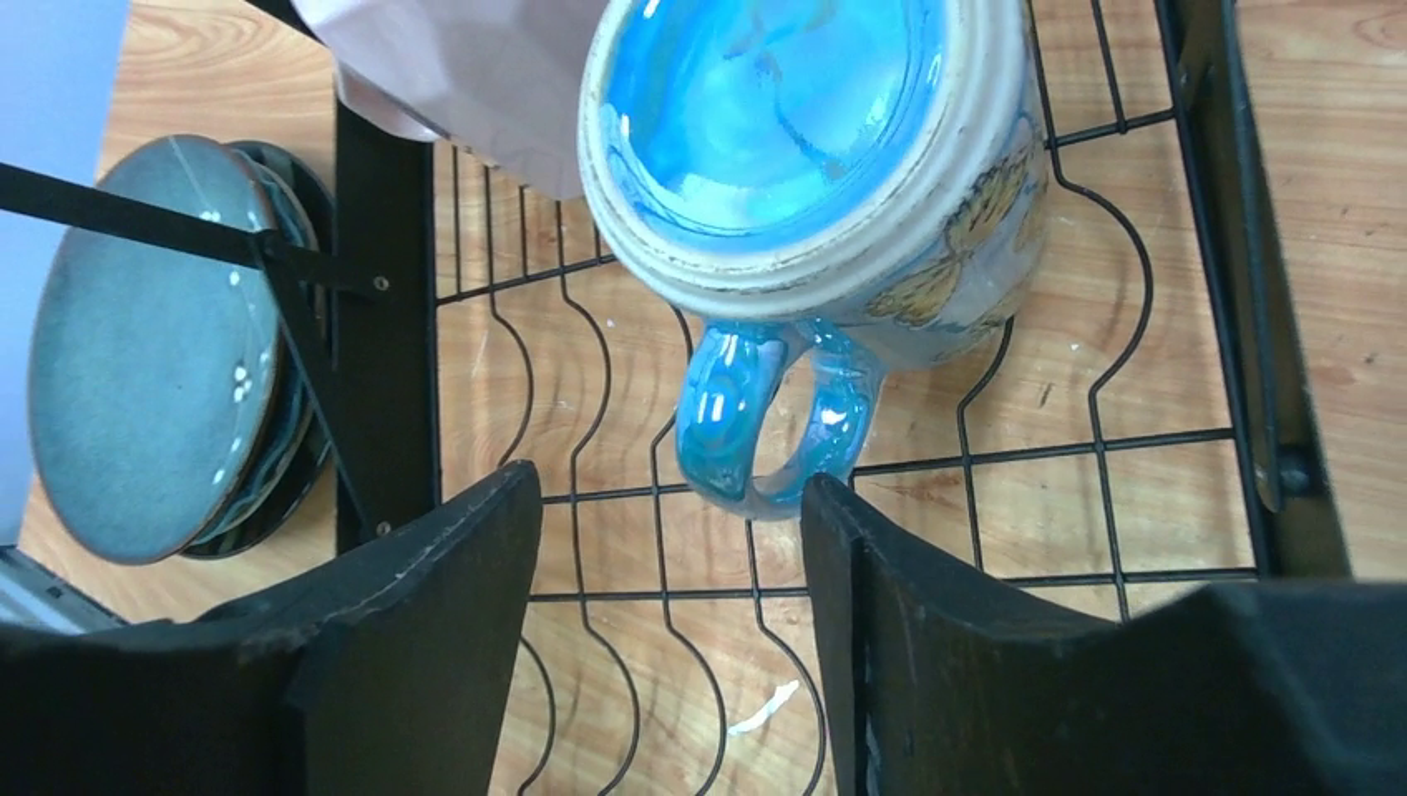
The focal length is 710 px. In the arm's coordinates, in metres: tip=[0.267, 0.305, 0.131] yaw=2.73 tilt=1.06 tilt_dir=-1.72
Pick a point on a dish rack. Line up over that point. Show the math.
Dish rack: at (374, 382)
Spot straight below the gripper: (825, 480)
Gap right in the picture ≈ -0.159 m
Gap up in the picture ≈ 0.039 m
Picture right, in the arm's axes = (cos(yaw), sin(yaw)) = (cos(2.73), sin(2.73)) = (-0.916, 0.400)
Picture up, in the arm's axes = (-sin(yaw), cos(yaw)) = (-0.400, -0.916)
Move = gap right · picture right + gap up · picture up = -0.159 · (-0.916, 0.400) + 0.039 · (-0.400, -0.916) = (0.130, -0.099) m
New position = tip + move = (0.267, 0.305) + (0.130, -0.099) = (0.397, 0.206) m
Distance to move = √(0.130² + (-0.099)²) = 0.163 m
Already lined up (within 0.02 m)? 0.163 ≥ 0.02, so no
